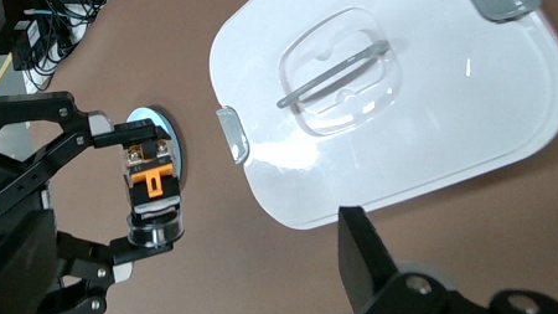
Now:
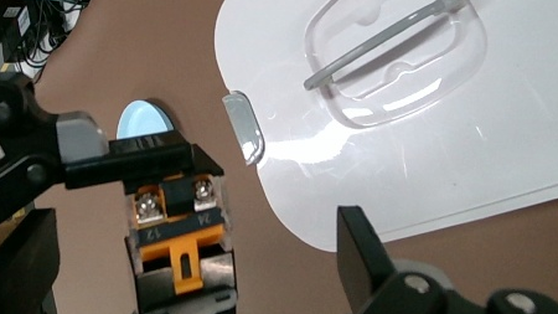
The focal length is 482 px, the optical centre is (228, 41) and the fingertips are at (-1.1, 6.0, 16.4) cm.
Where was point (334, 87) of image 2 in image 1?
[300, 105]
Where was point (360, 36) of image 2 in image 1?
[318, 68]
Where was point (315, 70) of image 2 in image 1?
[287, 92]
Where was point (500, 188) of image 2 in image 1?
[411, 179]
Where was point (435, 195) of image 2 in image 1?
[370, 185]
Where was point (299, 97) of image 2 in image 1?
[275, 112]
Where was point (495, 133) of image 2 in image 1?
[407, 140]
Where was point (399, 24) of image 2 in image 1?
[346, 61]
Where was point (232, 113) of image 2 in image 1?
[224, 123]
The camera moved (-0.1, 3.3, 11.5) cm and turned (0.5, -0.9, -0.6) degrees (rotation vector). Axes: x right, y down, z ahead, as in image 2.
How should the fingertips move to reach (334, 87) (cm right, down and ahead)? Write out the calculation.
In image 1: (300, 105)
Lens distortion: small
With the camera's turn undone = (300, 105) rotated by (-0.5, 0.9, 0.6) degrees = (307, 110)
Parallax in x = 307 - 334 = -27 px
Pixels from centre = 307 - 228 = 79 px
Depth = (focal length * move right - pixels from centre * move ahead) / parallax = (482 * (-0.1) - 79 * 11.5) / (-27) = (-48.2 - 908.5) / (-27) = -956.7 / (-27) = 35.4 cm
Right of the camera = (x - centre x) * depth / focal length = (334 - 228) * 35.4 / 482 = 7.8 cm
Down from the camera = (y - centre y) * depth / focal length = (87 - 41) * 35.4 / 482 = 3.4 cm
Offset = (right, down, depth) - fingertips = (7.8, 3.4, 35.4) - (-1.1, 6.0, 16.4) = (8.9, -2.6, 19.0) cm
Is that point where the fingertips would close? no
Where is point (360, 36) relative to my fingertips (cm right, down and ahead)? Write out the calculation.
In image 1: (318, 68)
Lens distortion: small
With the camera's turn undone = (318, 68) rotated by (-0.5, 0.9, 0.6) degrees = (326, 73)
Parallax in y = 73 - 36 = 37 px
Pixels from centre = 73 - 41 = 32 px
Depth = (focal length * move down - pixels from centre * move ahead) / parallax = (482 * 3.3 - 32 * 11.5) / 37 = (1590.6 - 368) / 37 = 1222.6 / 37 = 33.0 cm
Right of the camera = (x - centre x) * depth / focal length = (360 - 228) * 33.0 / 482 = 9.0 cm
Down from the camera = (y - centre y) * depth / focal length = (36 - 41) * 33.0 / 482 = -0.3 cm
Offset = (right, down, depth) - fingertips = (9.0, -0.3, 33.0) - (-1.1, 6.0, 16.4) = (10.1, -6.3, 16.6) cm
Is that point where the fingertips would close? no
